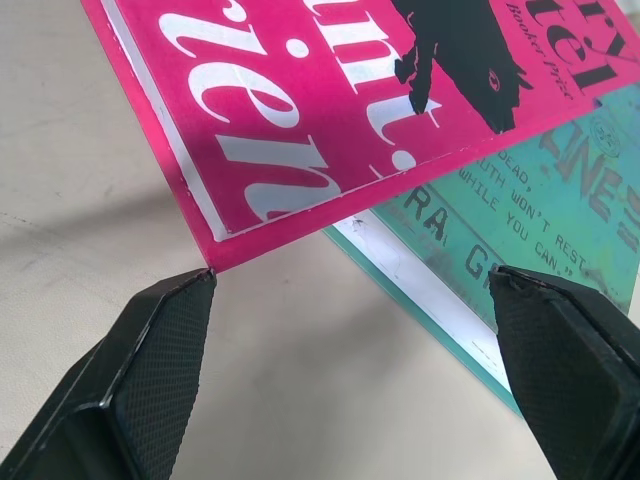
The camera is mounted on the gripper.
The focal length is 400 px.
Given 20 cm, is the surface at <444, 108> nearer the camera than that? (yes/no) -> yes
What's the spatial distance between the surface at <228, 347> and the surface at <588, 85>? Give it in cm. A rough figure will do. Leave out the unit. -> 20
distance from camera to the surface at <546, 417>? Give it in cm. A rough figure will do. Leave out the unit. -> 7
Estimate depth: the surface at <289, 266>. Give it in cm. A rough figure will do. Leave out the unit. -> 15
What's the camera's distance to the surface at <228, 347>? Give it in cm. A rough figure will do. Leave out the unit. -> 13
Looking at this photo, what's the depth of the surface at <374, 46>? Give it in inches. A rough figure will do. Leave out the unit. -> 5
